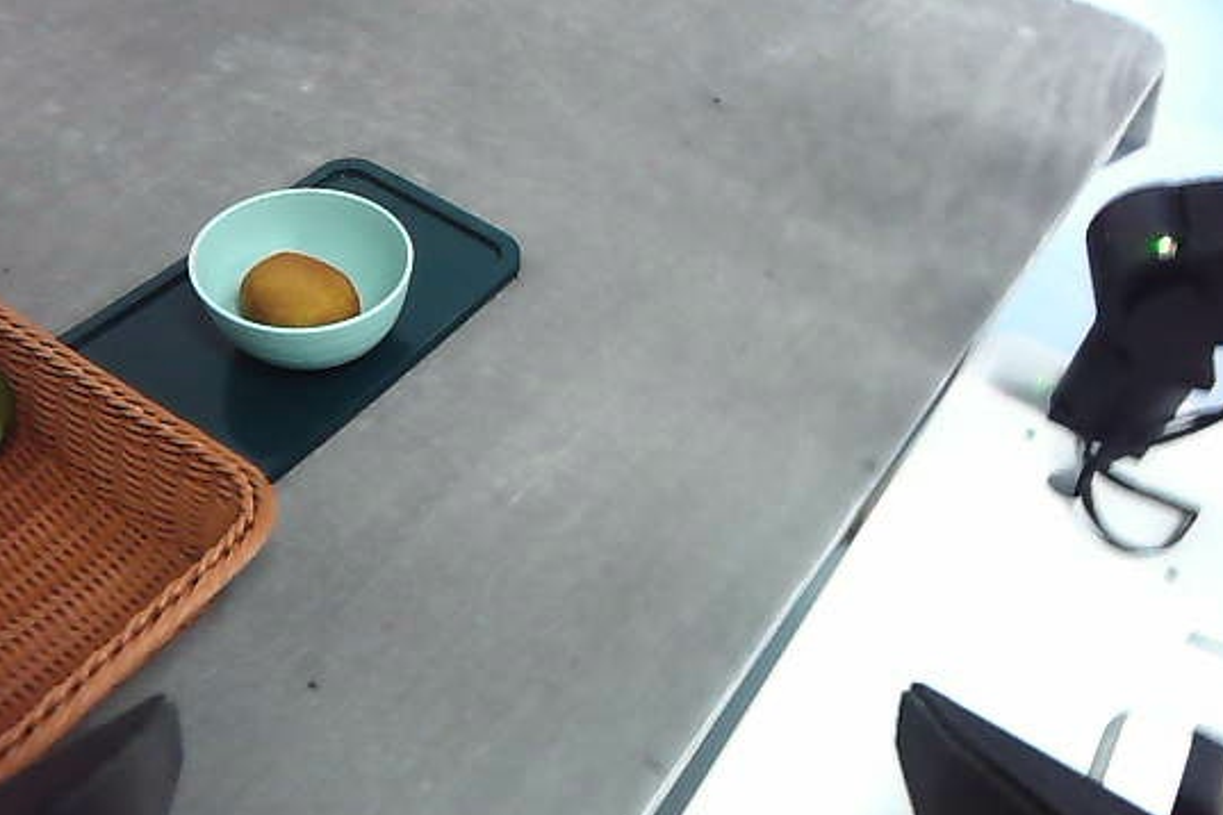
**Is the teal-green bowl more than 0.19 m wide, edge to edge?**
No

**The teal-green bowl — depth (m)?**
Close to 0.609 m.

